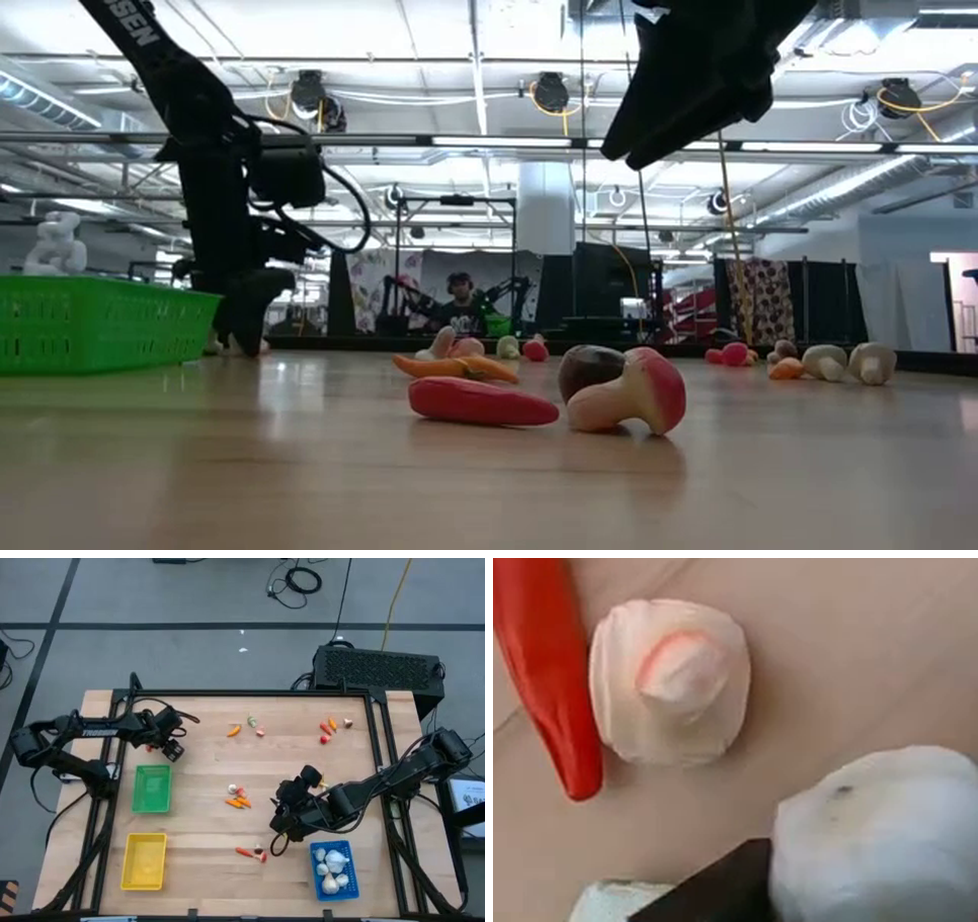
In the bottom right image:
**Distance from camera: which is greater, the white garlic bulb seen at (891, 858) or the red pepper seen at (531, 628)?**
the red pepper

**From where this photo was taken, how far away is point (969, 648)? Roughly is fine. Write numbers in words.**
ten centimetres

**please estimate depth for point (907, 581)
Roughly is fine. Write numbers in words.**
eleven centimetres

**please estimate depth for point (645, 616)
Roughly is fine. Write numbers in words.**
ten centimetres

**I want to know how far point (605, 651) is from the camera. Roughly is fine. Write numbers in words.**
eleven centimetres

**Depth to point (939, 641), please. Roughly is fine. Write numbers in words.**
ten centimetres

